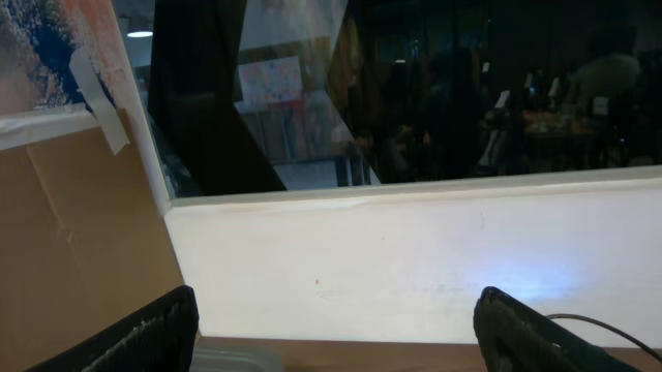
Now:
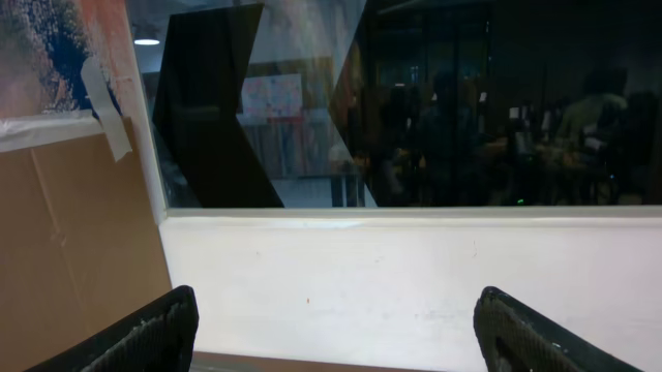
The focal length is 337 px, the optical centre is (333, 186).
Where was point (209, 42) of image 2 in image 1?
[199, 26]
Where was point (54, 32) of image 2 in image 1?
[37, 25]
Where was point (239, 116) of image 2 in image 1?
[238, 103]
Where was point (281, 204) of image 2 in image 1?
[284, 187]
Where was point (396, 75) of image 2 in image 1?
[396, 51]
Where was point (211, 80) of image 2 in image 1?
[204, 65]
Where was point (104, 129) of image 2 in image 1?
[100, 122]
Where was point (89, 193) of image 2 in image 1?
[90, 189]
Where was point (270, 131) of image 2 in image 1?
[271, 117]
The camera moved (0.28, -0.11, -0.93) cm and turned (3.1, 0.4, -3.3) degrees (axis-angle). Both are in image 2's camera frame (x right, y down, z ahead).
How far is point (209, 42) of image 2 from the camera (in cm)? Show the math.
Match in image 1: (199, 26)
Lens distortion: small
With the camera's turn undone = (199, 26) rotated by (-3.1, -0.4, 3.3) degrees = (208, 40)
Parallax in y = 40 − 42 = -2 px, too small to triangulate
Depth by eye ≈ 70.2 cm
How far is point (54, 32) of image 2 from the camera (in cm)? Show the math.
Match in image 1: (37, 25)
Lens distortion: small
With the camera's turn undone = (37, 25) rotated by (-3.1, -0.4, 3.3) degrees = (49, 30)
Parallax in x = 49 − 54 = -5 px, too small to triangulate
Depth by eye ≈ 56.5 cm
